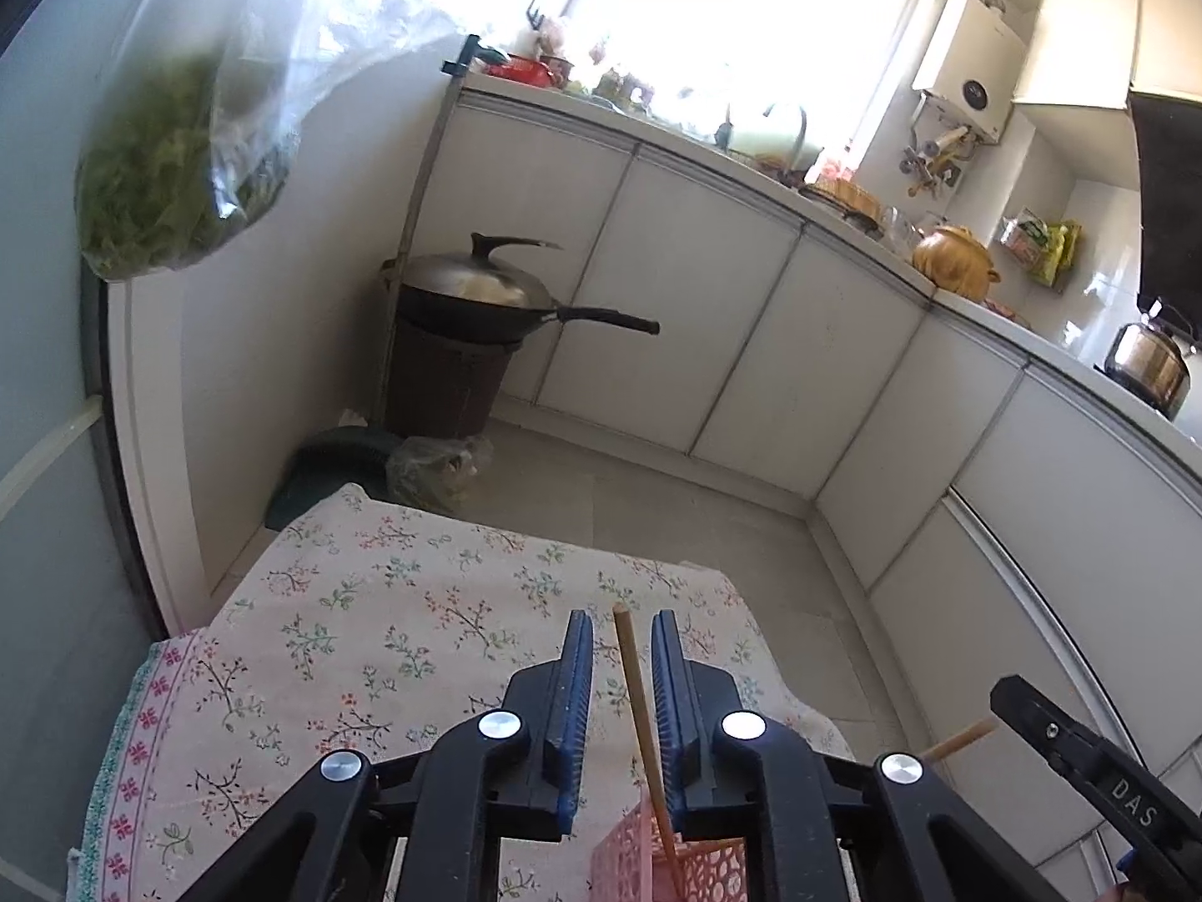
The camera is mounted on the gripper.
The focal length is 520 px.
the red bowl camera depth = 80.2 centimetres
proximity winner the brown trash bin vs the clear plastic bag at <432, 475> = the clear plastic bag
